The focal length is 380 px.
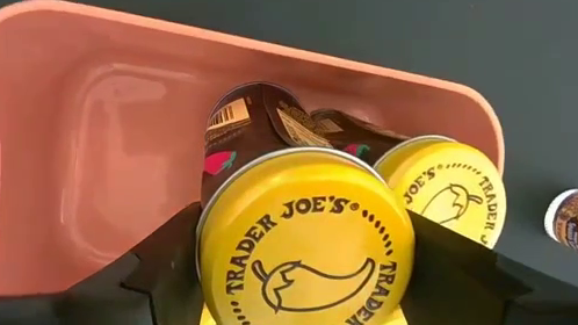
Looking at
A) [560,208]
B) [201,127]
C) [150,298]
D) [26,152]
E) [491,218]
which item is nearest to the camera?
[150,298]

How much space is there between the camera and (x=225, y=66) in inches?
6.82

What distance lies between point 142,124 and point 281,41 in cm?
8.8

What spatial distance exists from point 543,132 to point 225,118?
233 mm

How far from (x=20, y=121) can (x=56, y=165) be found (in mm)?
45

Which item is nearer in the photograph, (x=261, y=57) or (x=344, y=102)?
(x=261, y=57)

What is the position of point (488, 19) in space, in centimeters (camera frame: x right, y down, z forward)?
(12.0, -8.7, 23.4)

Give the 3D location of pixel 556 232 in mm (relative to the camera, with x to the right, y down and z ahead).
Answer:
(188, 49, 276)

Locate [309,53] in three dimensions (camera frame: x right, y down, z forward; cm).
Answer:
(0.7, -3.7, 13.0)

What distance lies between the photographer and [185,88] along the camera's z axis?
7.72 inches

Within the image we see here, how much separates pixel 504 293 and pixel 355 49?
176 mm

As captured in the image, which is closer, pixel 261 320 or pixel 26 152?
pixel 261 320

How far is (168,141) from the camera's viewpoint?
20.1cm

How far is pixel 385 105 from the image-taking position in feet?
0.665

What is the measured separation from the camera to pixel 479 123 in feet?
0.528

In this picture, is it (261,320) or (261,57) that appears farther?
(261,57)

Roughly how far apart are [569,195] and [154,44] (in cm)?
29.0

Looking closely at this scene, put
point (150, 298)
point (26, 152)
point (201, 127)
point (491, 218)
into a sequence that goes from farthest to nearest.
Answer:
point (201, 127) > point (26, 152) > point (491, 218) > point (150, 298)

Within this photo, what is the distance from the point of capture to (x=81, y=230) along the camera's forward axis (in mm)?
199

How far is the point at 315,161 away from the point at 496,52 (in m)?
0.216

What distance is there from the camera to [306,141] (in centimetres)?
10.6

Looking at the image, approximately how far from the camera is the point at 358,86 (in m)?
0.172

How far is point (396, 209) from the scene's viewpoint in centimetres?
8.2
